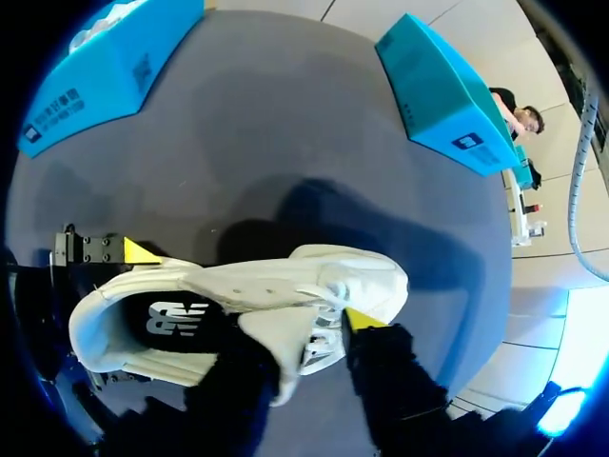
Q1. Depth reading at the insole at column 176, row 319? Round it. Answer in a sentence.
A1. It's roughly 12 centimetres from the lens.

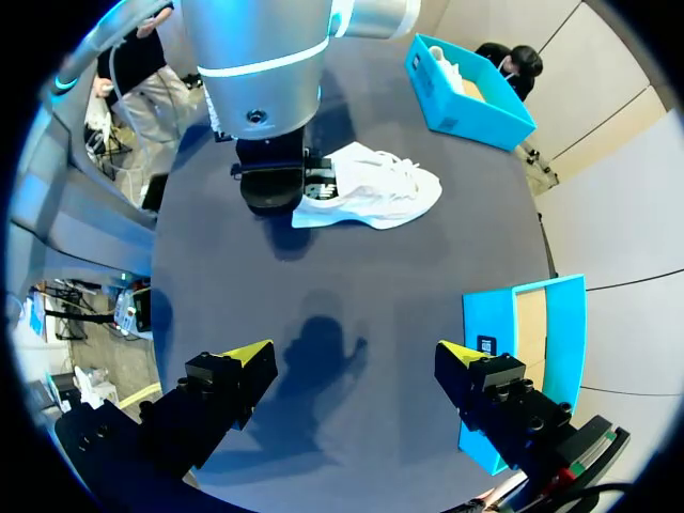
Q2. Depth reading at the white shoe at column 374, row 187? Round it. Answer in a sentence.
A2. It's roughly 31 centimetres from the lens.

